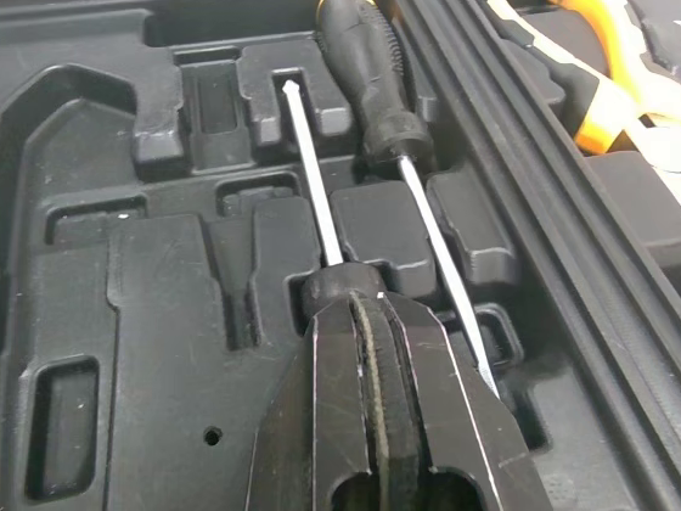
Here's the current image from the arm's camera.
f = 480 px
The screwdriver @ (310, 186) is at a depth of 13.3 cm.
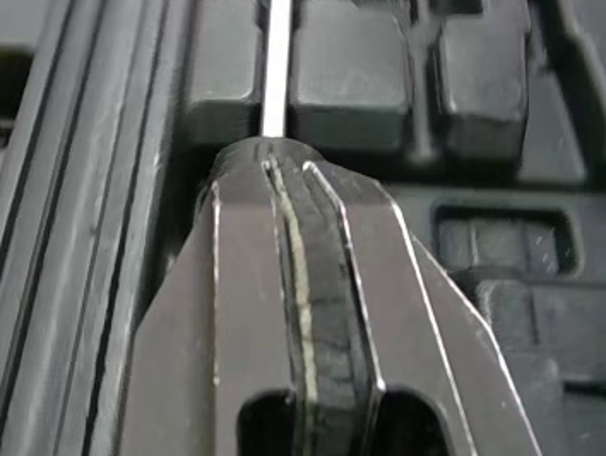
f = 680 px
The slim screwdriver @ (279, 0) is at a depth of 13.6 cm.
